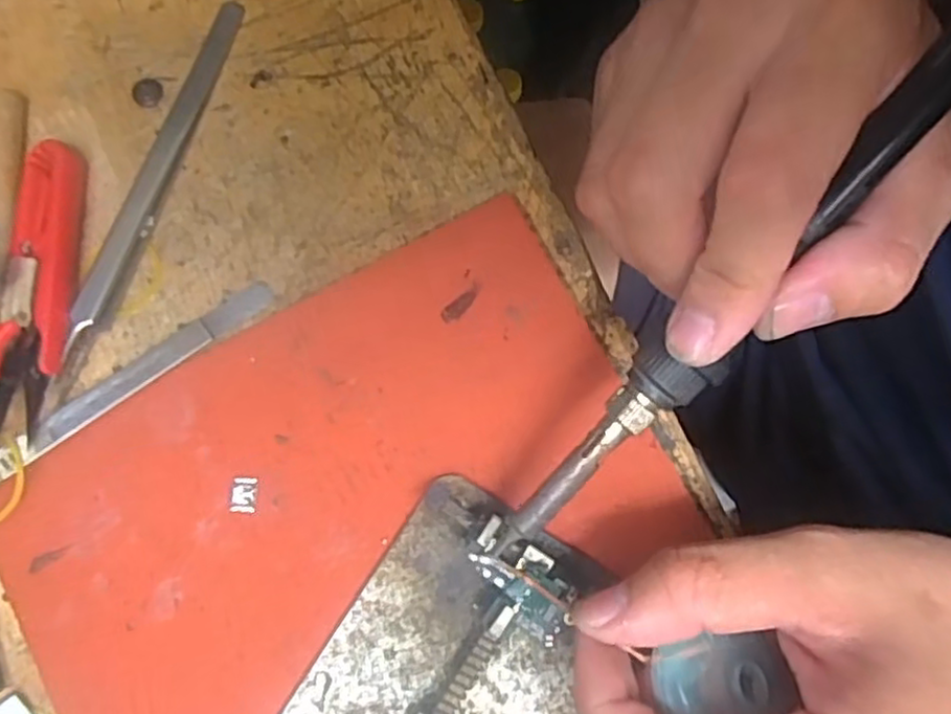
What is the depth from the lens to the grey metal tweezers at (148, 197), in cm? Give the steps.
Opposite edges: (242, 5), (55, 384)
Actual size across the view ~ 14.6 cm
Size in pixels = sqrt((242 - 55)**2 + (384 - 5)**2) = 423 px
Focal length ~ 730 px
Depth = focal length * actual size / size in pixels = 730 * 14.6 / 423 = 25.2 cm
